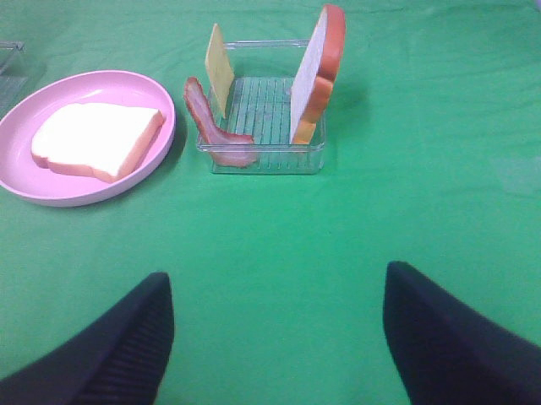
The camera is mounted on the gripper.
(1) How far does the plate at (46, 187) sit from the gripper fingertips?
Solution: 0.424 m
